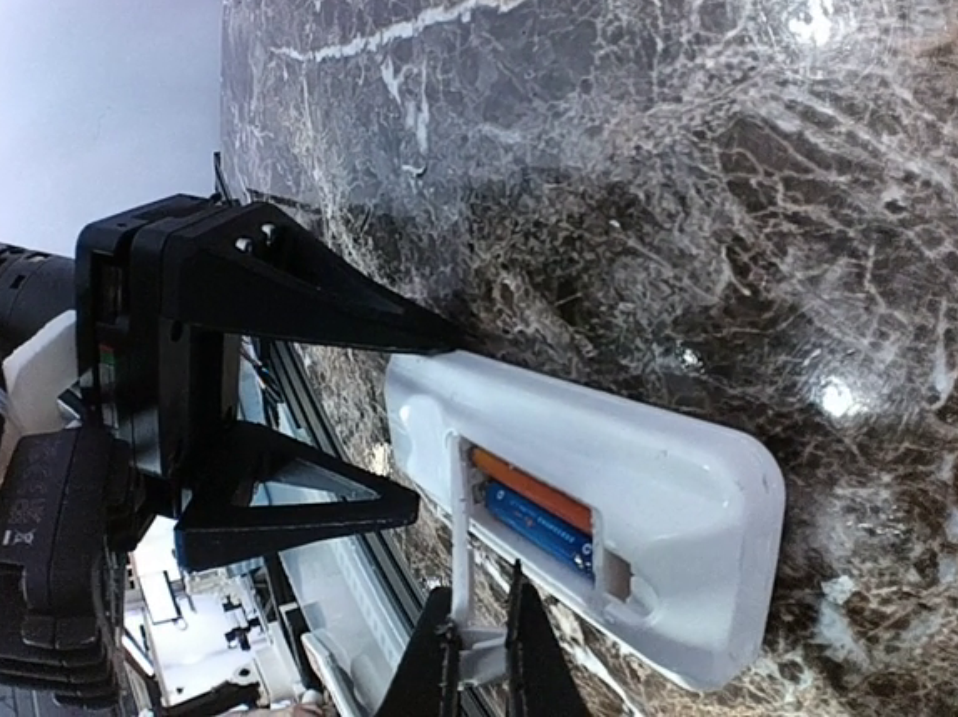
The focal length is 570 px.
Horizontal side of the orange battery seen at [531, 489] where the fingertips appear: left
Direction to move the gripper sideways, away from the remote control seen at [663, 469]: left.
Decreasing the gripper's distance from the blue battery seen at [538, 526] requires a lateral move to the right.
